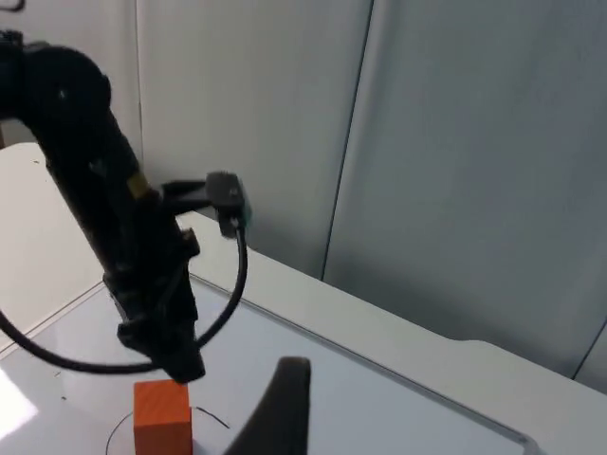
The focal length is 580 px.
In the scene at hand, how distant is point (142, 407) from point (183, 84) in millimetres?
563

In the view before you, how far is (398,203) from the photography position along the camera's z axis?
2.694 ft

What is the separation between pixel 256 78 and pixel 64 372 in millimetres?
471

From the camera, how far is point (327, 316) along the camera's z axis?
0.817m

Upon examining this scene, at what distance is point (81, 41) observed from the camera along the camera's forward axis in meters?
0.988

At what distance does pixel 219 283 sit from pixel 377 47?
38.9 centimetres

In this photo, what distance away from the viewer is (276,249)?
0.992 m

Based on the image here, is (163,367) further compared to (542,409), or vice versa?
(542,409)

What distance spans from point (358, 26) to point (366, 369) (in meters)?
0.432

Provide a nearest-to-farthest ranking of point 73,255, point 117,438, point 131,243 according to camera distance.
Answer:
point 131,243 → point 117,438 → point 73,255

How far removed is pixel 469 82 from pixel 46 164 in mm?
500

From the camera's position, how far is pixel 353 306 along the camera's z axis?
843 millimetres

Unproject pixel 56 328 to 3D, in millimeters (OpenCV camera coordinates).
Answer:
(-305, 105, 724)

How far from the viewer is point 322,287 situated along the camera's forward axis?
0.870 metres

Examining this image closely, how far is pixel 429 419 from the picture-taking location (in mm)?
686

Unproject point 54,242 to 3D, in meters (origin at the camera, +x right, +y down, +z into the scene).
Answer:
(-0.370, -0.003, 0.870)

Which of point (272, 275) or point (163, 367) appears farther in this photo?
point (272, 275)

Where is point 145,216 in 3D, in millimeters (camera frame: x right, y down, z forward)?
(-107, -19, 396)

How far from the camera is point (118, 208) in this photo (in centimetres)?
38.5

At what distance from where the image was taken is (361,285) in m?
0.931

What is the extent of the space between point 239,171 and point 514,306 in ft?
1.538

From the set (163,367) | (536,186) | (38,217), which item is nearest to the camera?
(163,367)

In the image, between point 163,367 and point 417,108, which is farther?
point 417,108
